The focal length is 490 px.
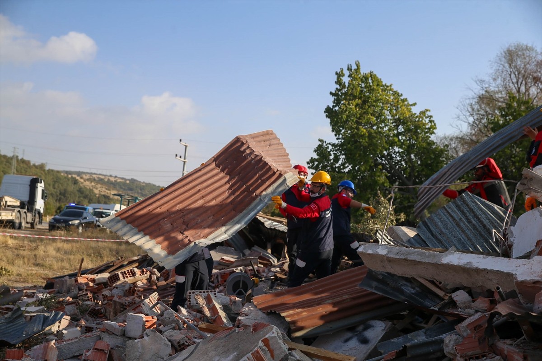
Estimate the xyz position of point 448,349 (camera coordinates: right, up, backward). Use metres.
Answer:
(1.27, -1.21, -3.51)

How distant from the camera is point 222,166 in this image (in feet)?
22.4

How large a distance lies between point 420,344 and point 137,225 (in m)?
3.66

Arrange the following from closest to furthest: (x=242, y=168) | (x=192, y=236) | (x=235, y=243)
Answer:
(x=192, y=236) → (x=242, y=168) → (x=235, y=243)

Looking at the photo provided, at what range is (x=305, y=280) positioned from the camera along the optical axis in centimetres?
752

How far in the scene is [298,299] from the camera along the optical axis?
5.20 metres

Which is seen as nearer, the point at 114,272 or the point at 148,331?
the point at 148,331

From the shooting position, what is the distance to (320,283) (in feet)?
18.7

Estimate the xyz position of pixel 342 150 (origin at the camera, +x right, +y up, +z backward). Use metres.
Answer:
(2.88, 1.22, -19.97)

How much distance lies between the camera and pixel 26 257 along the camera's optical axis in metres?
13.4

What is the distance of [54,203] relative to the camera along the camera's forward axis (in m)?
53.2

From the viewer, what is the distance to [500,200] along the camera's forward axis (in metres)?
7.55

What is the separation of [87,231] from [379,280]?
57.7 ft

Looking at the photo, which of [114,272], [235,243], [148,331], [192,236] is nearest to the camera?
[148,331]

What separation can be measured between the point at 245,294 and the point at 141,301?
1.45 meters

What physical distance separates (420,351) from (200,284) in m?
3.01

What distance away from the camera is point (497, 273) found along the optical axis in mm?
3812

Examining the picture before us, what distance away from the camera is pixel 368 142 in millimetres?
19500

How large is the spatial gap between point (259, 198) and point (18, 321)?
3.46 metres

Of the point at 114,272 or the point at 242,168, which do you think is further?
the point at 114,272

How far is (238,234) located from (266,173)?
187 inches

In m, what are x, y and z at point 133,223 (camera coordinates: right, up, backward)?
(-1.69, -0.52, -6.05)

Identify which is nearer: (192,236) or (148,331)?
(148,331)
